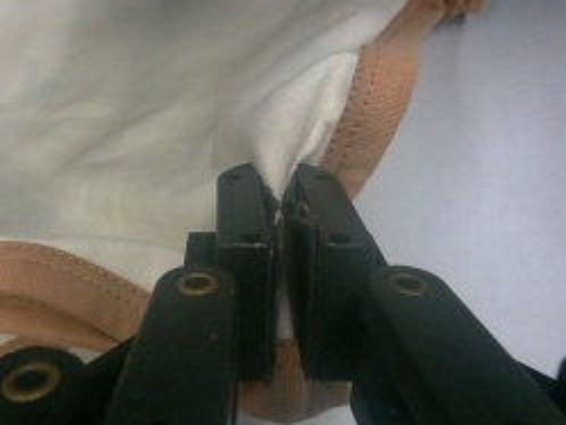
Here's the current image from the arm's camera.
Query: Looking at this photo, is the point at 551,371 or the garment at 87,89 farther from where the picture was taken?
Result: The garment at 87,89
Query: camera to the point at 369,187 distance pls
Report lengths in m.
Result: 0.159 metres
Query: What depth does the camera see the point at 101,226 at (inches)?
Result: 6.5 inches
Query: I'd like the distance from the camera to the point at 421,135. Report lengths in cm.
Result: 16.3 centimetres
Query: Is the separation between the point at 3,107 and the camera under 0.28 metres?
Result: Yes
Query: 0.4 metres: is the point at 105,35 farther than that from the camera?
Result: No
